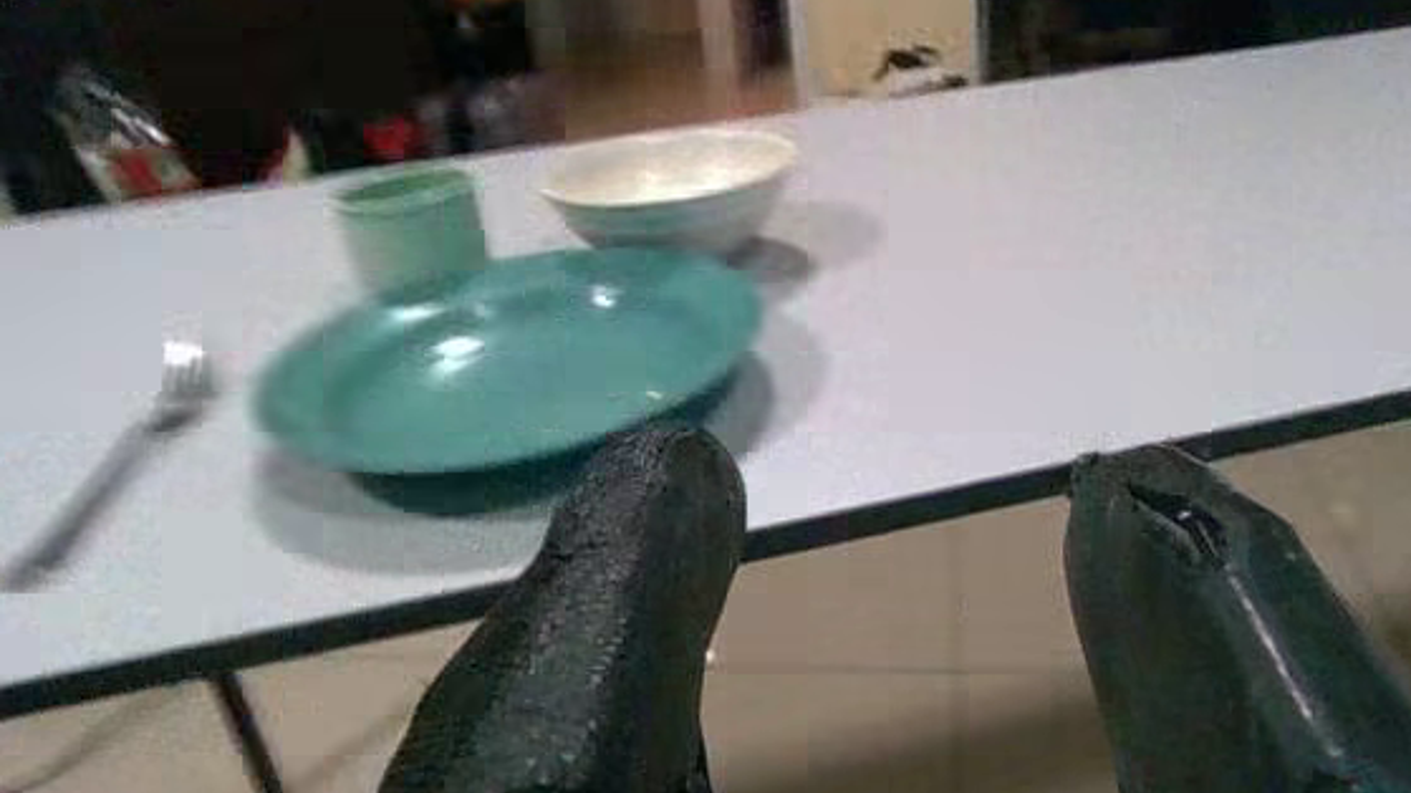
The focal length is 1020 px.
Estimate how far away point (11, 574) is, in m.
0.383
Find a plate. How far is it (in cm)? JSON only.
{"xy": [541, 354], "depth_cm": 49.5}
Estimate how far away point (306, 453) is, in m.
0.399
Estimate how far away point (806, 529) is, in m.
0.376
